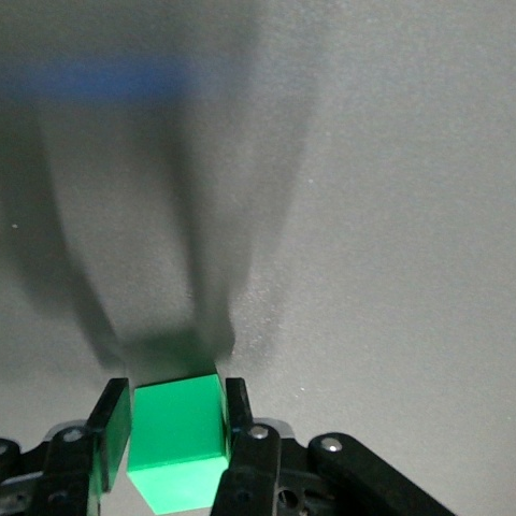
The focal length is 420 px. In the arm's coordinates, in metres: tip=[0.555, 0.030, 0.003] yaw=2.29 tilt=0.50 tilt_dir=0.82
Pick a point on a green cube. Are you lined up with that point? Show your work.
Green cube: at (176, 441)
Spot straight below the gripper: (178, 420)
Gap right in the picture ~ 0.000 m
Gap up in the picture ~ 0.016 m, after correcting for the viewing angle (in raw pixels, the point is below the landing spot)
Picture right, in the arm's axes = (cos(yaw), sin(yaw)) = (cos(2.29), sin(2.29)) = (-0.659, 0.752)
Picture up, in the arm's axes = (-sin(yaw), cos(yaw)) = (-0.752, -0.659)
Move = gap right * picture right + gap up * picture up = 0.000 * (-0.659, 0.752) + 0.016 * (-0.752, -0.659) = (-0.012, -0.011) m
Goal = tip + move = (0.555, 0.030) + (-0.012, -0.011) = (0.543, 0.019) m
Distance to move = sqrt((-0.012)**2 + (-0.011)**2) = 0.016 m
Lined up (within 0.02 m)? 0.016 < 0.02, so yes
